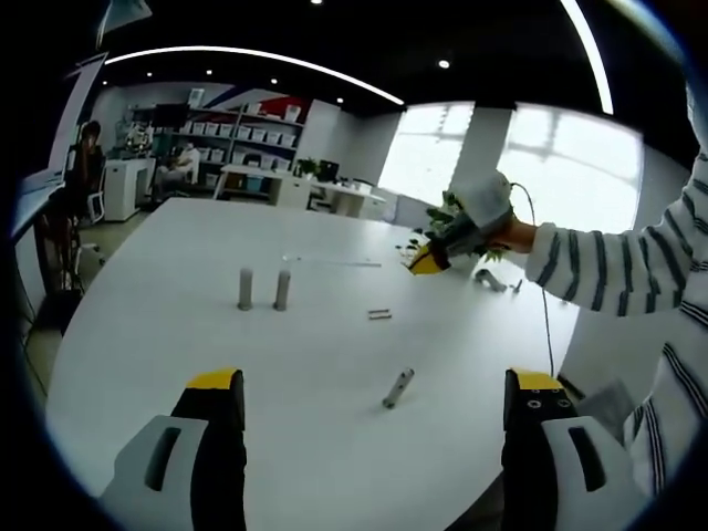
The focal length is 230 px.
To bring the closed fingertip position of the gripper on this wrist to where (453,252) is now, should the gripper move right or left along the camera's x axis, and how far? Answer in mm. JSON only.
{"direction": "right", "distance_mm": 116}

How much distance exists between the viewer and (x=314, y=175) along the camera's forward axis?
10.378 ft

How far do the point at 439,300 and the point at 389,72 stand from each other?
4.25 meters

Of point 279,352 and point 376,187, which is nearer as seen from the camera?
point 279,352

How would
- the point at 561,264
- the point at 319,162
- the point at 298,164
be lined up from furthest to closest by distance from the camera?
the point at 319,162 > the point at 298,164 > the point at 561,264

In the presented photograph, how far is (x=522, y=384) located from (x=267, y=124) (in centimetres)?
541.2

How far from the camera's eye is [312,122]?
435.6 centimetres

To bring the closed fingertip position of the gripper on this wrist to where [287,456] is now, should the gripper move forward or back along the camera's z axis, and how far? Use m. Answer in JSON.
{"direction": "forward", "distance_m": 0.041}

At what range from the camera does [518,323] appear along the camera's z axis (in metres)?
0.62

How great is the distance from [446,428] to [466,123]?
3631mm

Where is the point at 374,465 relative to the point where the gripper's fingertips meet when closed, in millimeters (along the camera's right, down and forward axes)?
(0, 136, 58)

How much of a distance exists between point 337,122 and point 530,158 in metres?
4.33

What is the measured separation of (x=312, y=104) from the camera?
417.7 cm

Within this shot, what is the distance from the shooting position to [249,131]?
368.1 cm

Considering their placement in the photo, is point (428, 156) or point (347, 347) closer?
point (347, 347)

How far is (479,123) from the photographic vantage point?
243.2 centimetres

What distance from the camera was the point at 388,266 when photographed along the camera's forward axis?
2.387ft

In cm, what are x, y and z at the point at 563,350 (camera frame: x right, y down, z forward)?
(61.6, 25.5, 52.5)

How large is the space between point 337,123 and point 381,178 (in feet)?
6.50

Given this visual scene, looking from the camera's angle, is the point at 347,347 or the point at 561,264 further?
the point at 347,347

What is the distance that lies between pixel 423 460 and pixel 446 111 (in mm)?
4103

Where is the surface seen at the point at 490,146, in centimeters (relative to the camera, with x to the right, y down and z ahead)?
(149.0, -153.7, 234.1)

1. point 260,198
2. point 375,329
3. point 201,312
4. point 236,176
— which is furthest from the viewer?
point 260,198

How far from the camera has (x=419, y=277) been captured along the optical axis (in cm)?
71.4

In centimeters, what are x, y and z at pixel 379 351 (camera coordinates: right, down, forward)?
(1.5, 12.6, 35.0)

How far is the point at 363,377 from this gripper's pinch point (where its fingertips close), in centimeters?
19.3

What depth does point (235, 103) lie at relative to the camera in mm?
3483
